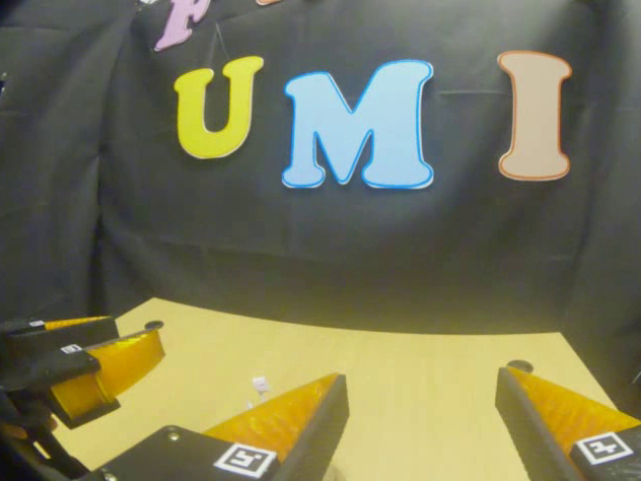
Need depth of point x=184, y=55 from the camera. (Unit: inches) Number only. 32.8
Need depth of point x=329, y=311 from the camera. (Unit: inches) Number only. 31.3
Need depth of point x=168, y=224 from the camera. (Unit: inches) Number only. 37.8
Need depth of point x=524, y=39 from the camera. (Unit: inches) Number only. 18.4
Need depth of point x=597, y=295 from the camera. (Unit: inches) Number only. 19.4
